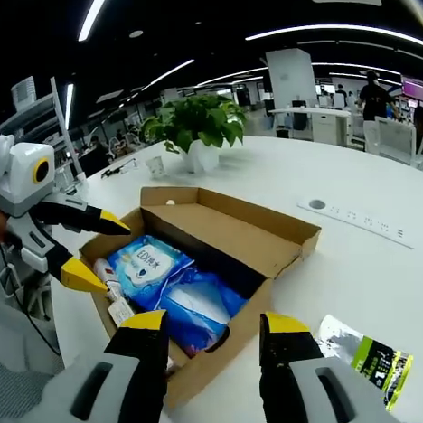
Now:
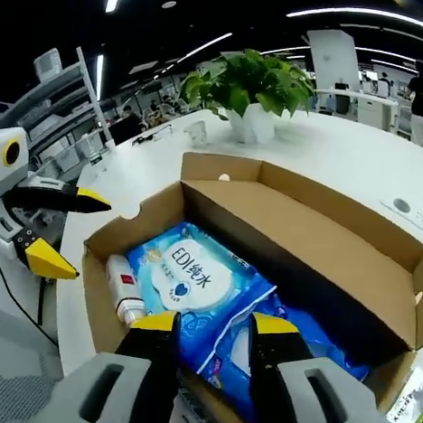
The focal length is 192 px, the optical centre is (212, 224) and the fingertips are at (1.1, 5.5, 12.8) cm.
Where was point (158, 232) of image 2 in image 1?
[127, 242]
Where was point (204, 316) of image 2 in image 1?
[156, 284]
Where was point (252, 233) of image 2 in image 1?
[187, 236]
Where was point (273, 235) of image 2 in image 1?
[200, 237]
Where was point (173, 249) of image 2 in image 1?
[138, 252]
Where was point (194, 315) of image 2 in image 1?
[151, 285]
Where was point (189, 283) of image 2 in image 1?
[147, 268]
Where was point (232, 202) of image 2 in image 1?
[176, 219]
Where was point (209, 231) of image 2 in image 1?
[160, 238]
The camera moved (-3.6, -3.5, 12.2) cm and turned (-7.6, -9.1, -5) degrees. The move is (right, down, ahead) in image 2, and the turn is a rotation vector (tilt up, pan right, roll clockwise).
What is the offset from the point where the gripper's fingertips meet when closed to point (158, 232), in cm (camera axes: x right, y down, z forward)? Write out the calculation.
Same point in image 1: (127, 242)
Lens distortion: too large to triangulate
Depth: about 25.5 cm
Right of the camera: about -7.4 cm
Down from the camera: about 1.2 cm
From the fingertips = (right, down, depth) - fingertips = (-7.4, 1.2, 25.5) - (1.1, 5.5, 12.8) = (-8.5, -4.3, 12.7) cm
Between the fingers? no
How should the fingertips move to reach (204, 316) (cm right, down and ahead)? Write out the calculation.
Same point in image 1: (156, 284)
Lens distortion: small
Corrected for the turn = (156, 284) rotated by (7.6, 9.1, 5) degrees = (185, 252)
Shift in y = 252 - 316 = -64 px
Pixels from centre = 252 - 224 = 28 px
Depth = (focal length * move down - pixels from centre * move ahead) / shift = (192 * (-3.5) - 28 * 12.2) / (-64) = (-672 - 341.6) / (-64) = -1013.6 / (-64) = 15.8 cm
Right of the camera: about -0.7 cm
Down from the camera: about 8.3 cm
From the fingertips = (right, down, depth) - fingertips = (-0.7, 8.3, 15.8) - (1.1, 5.5, 12.8) = (-1.8, 2.8, 3.0) cm
Between the fingers? no
